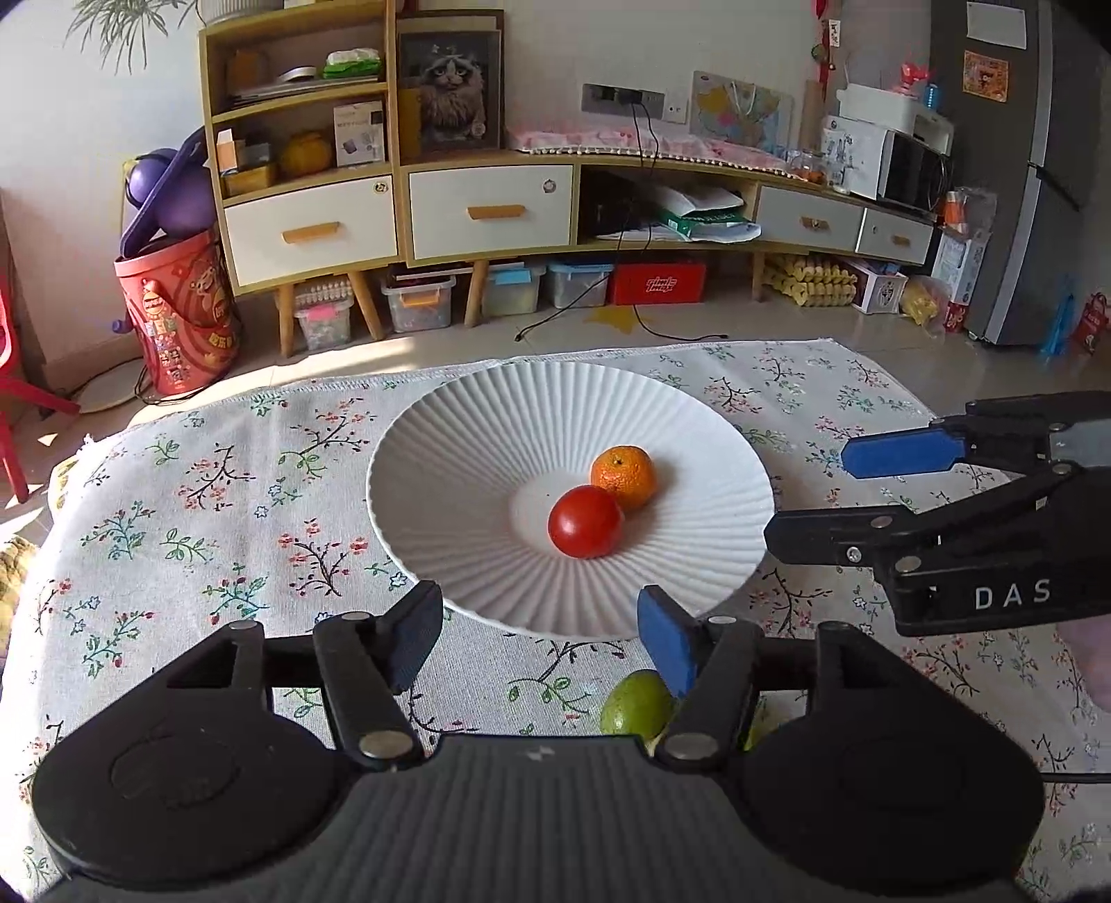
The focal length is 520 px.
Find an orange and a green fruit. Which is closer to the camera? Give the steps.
Orange: pixel (622, 476), depth: about 26.5 cm
Green fruit: pixel (635, 703), depth: about 17.9 cm
Comparison: 17.9 < 26.5
Answer: green fruit
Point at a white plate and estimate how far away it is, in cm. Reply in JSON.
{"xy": [451, 445], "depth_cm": 28.5}
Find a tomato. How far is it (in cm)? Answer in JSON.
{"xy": [585, 522], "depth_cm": 24.0}
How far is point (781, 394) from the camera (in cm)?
40.6
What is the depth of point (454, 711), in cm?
19.4
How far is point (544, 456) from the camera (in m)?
0.306
